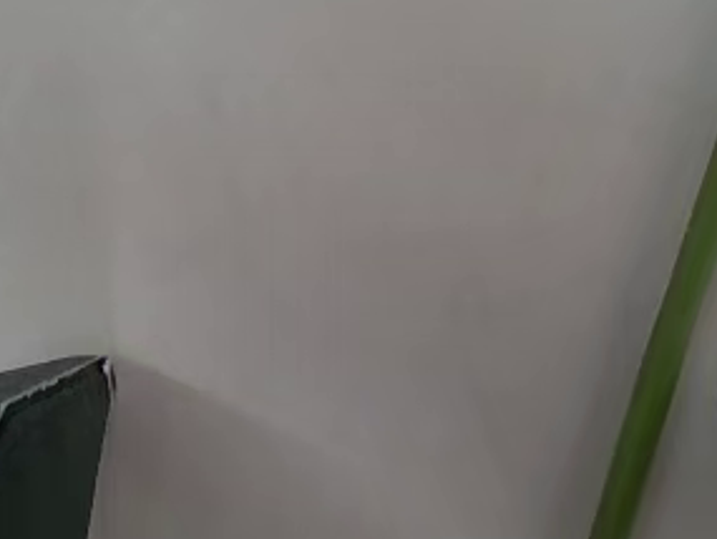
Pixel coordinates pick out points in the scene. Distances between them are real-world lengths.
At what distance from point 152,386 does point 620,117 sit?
0.192ft

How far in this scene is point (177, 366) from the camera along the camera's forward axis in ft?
0.347

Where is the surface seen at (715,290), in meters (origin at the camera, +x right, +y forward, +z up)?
(0.037, 0.104, -0.002)

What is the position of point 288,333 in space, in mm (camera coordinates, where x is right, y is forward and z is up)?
(-8, 106, -7)

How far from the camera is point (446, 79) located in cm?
11.2

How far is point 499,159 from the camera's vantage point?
0.360ft

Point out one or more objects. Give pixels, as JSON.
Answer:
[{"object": "wire hanger", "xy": [688, 283]}]

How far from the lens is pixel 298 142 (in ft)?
0.365

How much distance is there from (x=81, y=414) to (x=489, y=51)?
0.060m

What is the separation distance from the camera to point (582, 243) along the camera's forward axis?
10.6 centimetres

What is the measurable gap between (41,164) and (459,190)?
0.152ft

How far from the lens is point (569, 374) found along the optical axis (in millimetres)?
103

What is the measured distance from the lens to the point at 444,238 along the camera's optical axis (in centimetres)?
10.8

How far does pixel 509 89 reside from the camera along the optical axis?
11.2 cm

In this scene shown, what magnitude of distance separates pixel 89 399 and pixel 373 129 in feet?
0.146
